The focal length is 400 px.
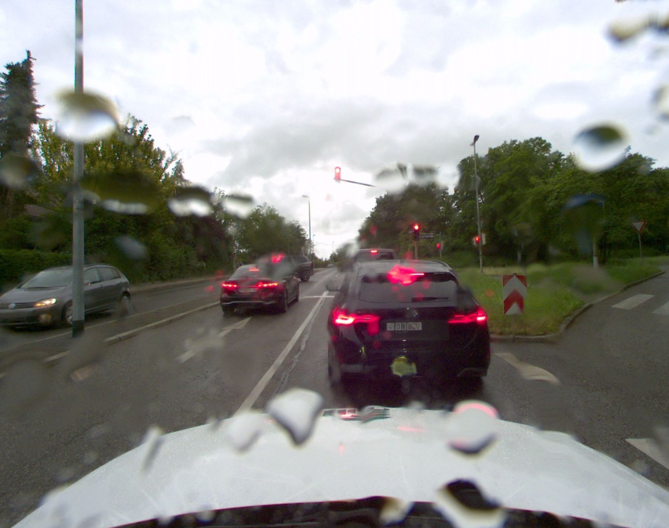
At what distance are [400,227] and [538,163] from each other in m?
30.4

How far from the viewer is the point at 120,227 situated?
2635 centimetres

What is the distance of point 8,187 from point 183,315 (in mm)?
22987

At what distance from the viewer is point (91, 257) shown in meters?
23.6

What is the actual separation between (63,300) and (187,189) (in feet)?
99.4

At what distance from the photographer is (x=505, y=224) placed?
49.1 meters

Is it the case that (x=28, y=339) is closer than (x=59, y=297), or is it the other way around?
(x=28, y=339)

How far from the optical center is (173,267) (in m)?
33.8

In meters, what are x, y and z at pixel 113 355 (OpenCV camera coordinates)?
(-3.72, 1.53, 7.04)

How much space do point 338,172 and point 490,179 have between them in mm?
34526

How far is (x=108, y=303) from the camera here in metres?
12.4

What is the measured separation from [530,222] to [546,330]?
1308 cm

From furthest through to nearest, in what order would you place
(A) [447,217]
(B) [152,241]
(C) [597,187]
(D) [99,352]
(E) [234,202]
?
(E) [234,202]
(A) [447,217]
(B) [152,241]
(C) [597,187]
(D) [99,352]

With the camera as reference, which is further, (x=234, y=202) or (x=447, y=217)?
(x=234, y=202)

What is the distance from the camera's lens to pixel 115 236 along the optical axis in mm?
25271

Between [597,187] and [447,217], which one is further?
[447,217]

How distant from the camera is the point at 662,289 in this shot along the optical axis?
13675 millimetres

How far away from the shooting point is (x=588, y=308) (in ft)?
33.6

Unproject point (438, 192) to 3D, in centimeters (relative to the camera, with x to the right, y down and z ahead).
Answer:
(1539, -1045, 5849)

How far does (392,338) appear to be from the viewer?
4226mm

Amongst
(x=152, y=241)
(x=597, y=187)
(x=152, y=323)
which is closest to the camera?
(x=152, y=323)

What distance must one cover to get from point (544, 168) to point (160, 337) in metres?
41.7

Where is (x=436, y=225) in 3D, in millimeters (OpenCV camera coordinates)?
(14680, -5433, 56975)
